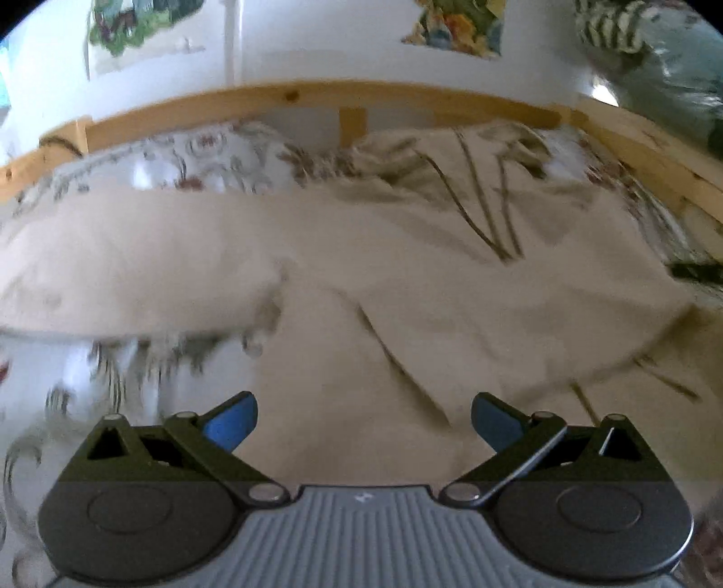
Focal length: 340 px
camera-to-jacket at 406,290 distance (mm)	353
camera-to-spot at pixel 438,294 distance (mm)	355
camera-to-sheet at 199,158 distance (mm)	404
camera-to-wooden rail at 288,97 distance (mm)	491
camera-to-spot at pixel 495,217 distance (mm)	434
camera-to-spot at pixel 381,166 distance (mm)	456
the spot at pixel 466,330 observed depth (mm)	318
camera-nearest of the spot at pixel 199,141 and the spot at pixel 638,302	spot at pixel 638,302
